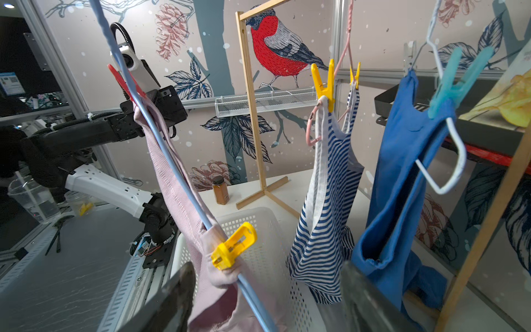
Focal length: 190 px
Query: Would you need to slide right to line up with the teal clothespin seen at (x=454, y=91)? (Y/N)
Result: Y.
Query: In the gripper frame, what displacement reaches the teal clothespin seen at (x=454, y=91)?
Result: 15.8 cm right, 6.9 cm up, 10.6 cm forward.
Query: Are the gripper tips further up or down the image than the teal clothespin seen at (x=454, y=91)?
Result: Down.
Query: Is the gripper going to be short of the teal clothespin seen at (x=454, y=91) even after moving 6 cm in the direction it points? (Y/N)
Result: Y.
